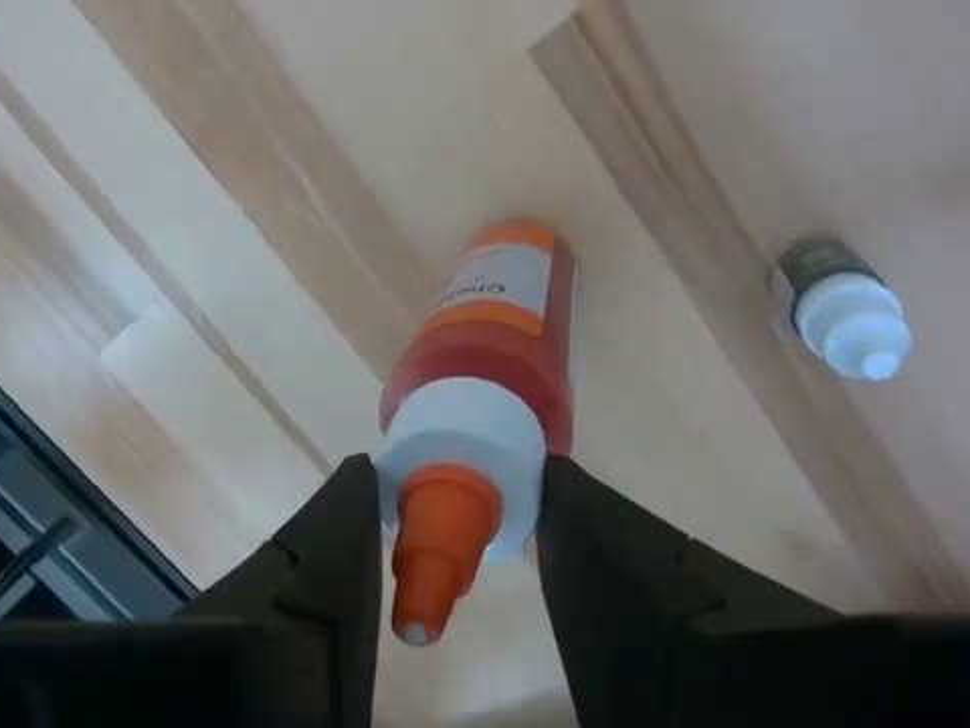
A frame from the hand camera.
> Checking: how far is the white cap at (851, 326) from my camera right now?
0.126 m
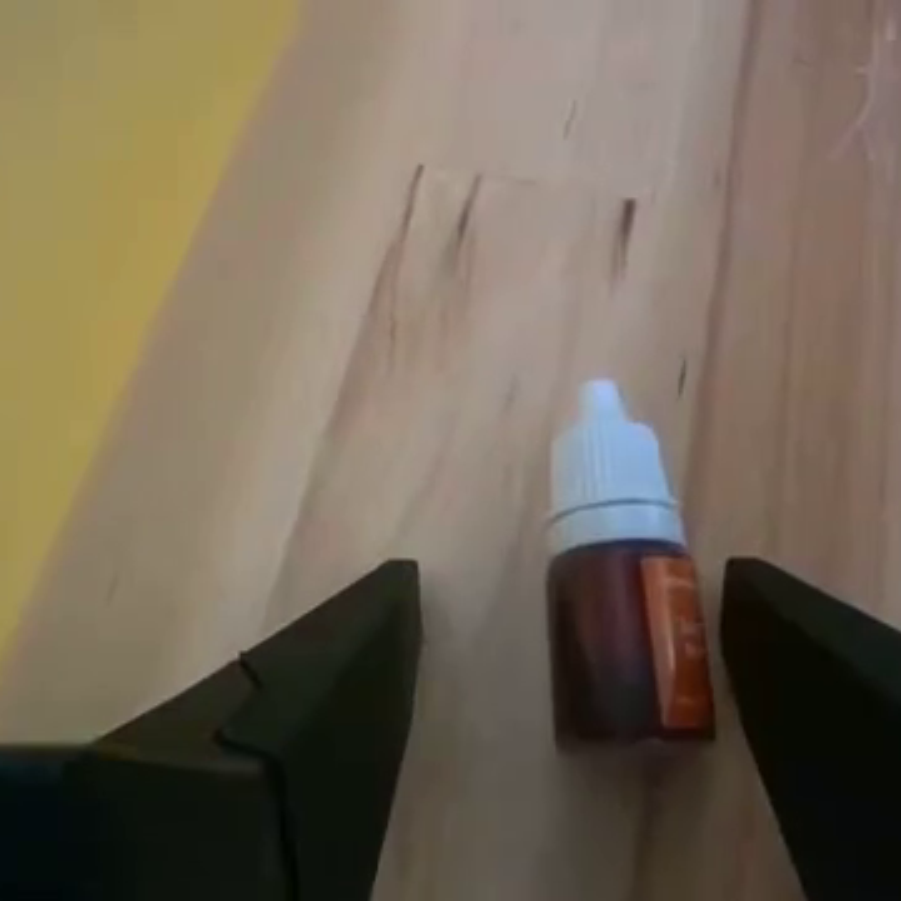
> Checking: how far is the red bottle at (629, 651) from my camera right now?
0.097 m
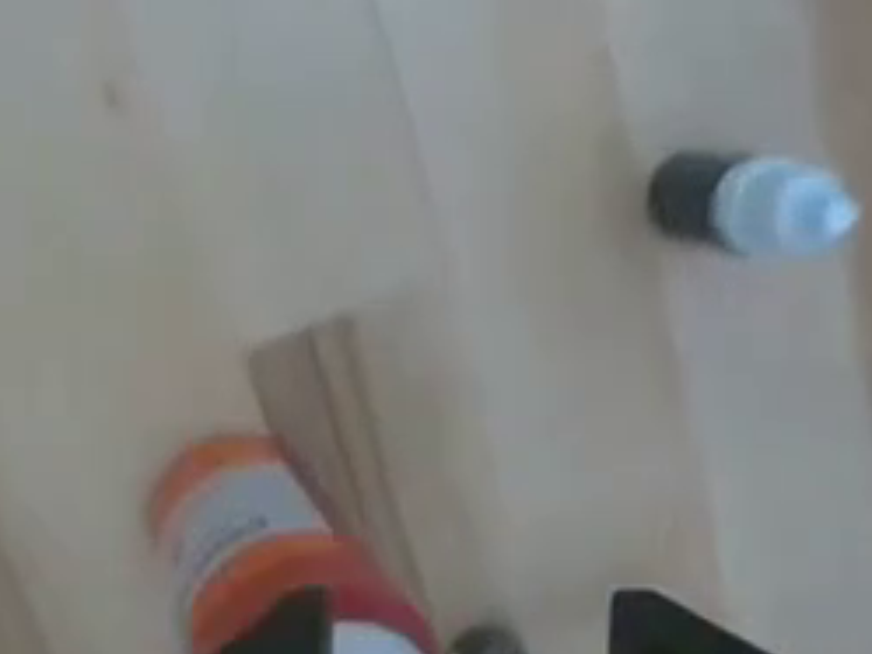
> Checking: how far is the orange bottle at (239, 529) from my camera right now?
0.174 m
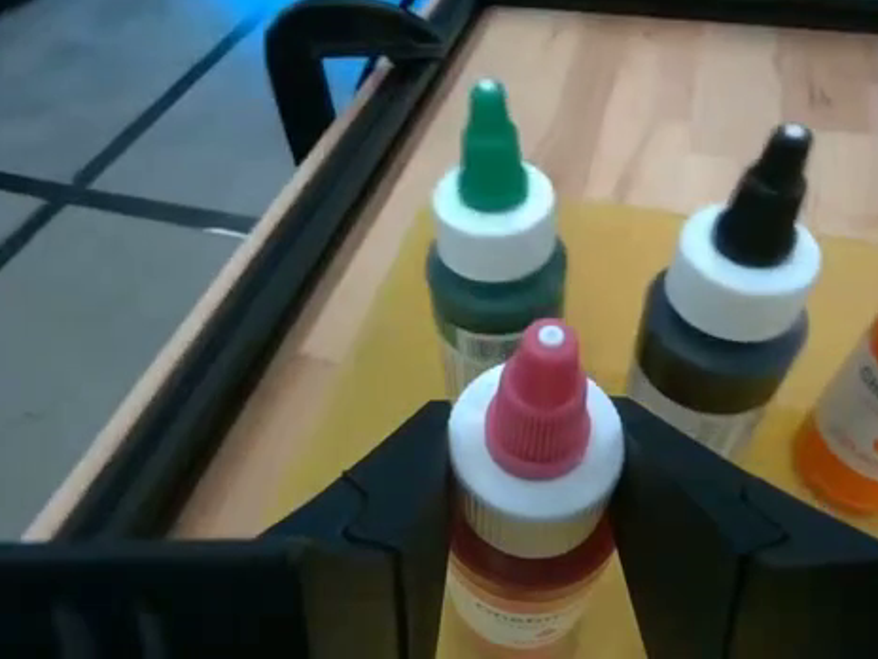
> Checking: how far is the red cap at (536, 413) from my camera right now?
0.081 m
